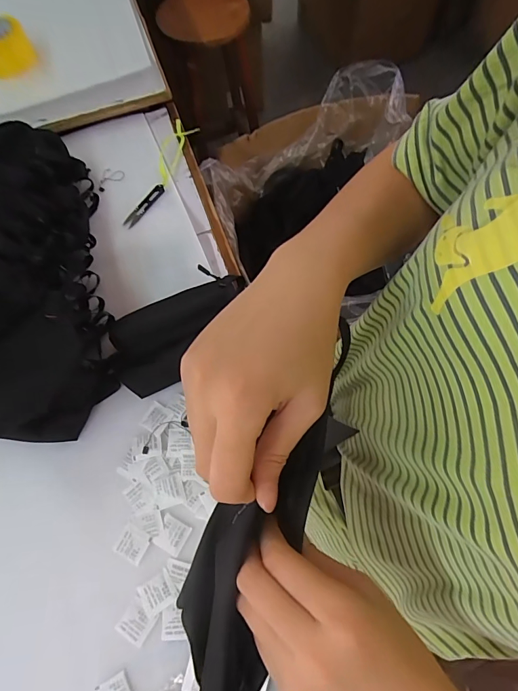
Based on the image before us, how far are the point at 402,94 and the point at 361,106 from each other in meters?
0.127

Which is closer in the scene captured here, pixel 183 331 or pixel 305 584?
pixel 305 584

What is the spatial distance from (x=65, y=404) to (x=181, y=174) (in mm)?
477

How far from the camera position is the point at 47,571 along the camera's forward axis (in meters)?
0.485

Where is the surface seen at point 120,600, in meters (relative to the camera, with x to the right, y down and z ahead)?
(-0.172, 0.316, 0.465)

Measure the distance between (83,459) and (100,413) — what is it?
0.067 metres

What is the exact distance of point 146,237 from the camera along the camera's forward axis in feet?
2.261

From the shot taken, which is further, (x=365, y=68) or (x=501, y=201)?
(x=365, y=68)

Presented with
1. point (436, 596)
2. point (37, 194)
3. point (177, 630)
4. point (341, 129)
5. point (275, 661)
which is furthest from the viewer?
point (341, 129)

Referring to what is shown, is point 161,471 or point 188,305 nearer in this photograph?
point 161,471

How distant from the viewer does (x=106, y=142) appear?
2.511ft

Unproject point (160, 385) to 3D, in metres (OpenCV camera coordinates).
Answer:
(-0.141, 0.059, 0.556)

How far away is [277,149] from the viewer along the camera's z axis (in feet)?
3.693

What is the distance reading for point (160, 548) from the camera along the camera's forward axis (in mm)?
484

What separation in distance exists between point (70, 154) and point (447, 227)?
75.2 centimetres

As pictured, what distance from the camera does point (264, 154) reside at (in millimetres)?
1118

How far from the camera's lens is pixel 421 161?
0.292m

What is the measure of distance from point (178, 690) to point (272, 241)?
1.004 meters

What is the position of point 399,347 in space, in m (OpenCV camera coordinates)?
(0.090, 0.002, 0.255)

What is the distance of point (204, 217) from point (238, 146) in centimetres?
43.6

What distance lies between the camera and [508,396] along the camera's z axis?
18.6 cm

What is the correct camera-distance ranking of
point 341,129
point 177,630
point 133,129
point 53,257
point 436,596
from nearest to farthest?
point 436,596, point 177,630, point 53,257, point 133,129, point 341,129

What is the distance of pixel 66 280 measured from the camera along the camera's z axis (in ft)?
1.852
